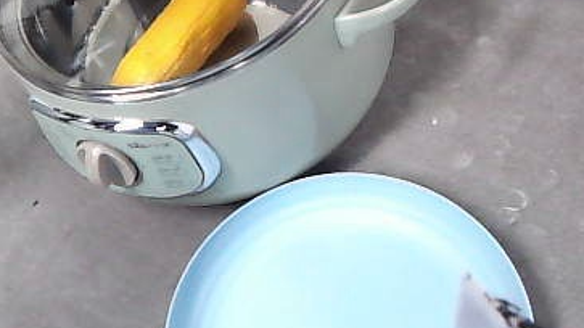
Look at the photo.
(1) At what distance from the camera does the corn at x=180, y=24 appear?
A. 11.3 inches
B. 18.2 inches
Solution: B
(2) How far is the corn at x=180, y=24 laterally from where the fingertips are?
A. left by 0.8 inches
B. right by 0.8 inches
Solution: A
